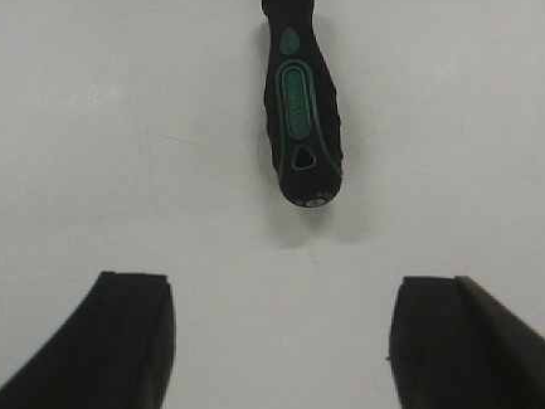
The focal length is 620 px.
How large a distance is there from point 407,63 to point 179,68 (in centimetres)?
10.6

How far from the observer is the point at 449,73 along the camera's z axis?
10.79 inches

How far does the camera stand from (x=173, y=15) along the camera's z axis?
0.303 metres

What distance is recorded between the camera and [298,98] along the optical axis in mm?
253

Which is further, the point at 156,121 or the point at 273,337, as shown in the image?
the point at 156,121

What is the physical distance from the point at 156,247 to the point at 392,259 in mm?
97

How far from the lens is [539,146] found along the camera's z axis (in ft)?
0.846

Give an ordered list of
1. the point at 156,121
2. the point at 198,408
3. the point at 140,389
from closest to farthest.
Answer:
the point at 140,389
the point at 198,408
the point at 156,121

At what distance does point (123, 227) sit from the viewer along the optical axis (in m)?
0.269

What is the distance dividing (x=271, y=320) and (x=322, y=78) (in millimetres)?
101

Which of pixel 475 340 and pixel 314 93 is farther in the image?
pixel 314 93

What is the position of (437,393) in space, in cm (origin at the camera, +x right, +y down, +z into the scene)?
(2.3, 2.6, 8.9)

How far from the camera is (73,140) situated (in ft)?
0.940

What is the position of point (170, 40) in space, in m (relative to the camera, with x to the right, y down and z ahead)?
(-0.049, -0.079, 0.298)

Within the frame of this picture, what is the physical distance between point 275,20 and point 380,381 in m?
0.156

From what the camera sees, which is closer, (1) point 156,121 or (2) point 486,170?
(2) point 486,170

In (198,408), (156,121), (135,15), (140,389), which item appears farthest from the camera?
(135,15)

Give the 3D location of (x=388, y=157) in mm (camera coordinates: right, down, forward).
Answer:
(49, -20, 264)

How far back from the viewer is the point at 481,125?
26.4 cm

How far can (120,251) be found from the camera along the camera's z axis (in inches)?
10.47

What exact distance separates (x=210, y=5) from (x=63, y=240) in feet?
0.430

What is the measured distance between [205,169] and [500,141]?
12.6 cm

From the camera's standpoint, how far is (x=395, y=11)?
28.8 cm
